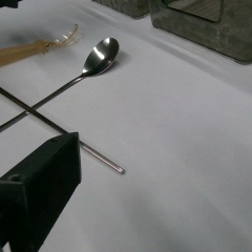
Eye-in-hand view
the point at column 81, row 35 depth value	326 millimeters
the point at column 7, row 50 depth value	309 millimeters
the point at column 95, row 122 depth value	201 millimeters
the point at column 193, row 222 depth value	125 millimeters
